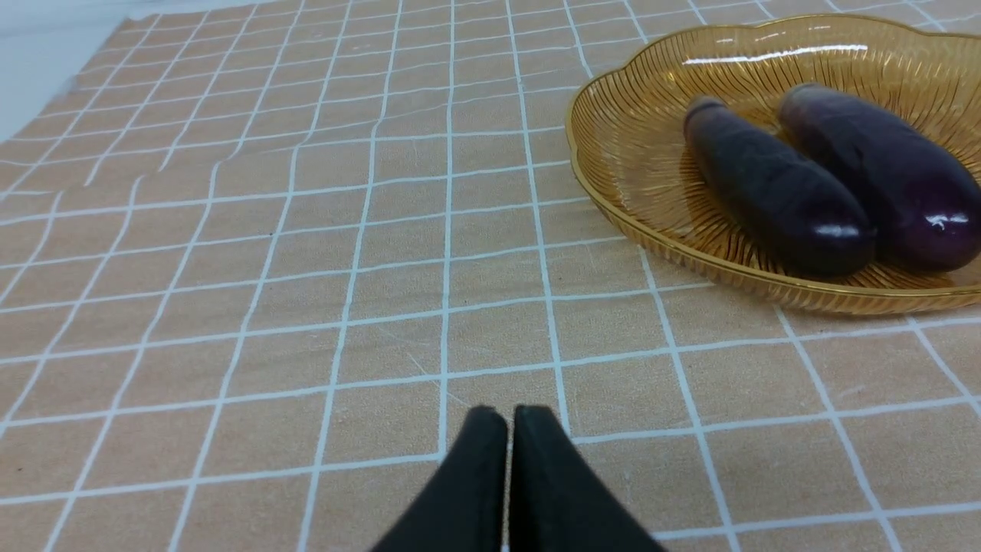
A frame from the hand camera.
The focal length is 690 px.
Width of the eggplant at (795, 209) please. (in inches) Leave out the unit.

1.7

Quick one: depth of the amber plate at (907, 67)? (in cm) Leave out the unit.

38.0

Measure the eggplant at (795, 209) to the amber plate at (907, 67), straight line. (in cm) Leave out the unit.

16.5

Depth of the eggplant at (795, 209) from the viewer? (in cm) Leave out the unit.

28.5

